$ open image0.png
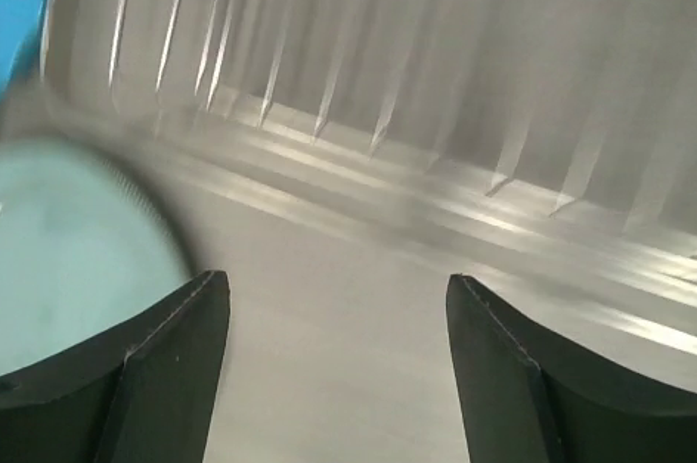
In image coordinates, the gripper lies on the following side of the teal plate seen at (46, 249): right.
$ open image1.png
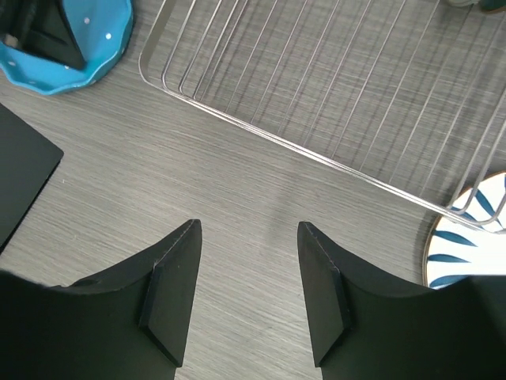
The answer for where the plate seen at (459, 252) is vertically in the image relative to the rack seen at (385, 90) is down.
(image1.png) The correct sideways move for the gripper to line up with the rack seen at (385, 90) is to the right.
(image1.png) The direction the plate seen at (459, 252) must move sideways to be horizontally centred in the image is left.
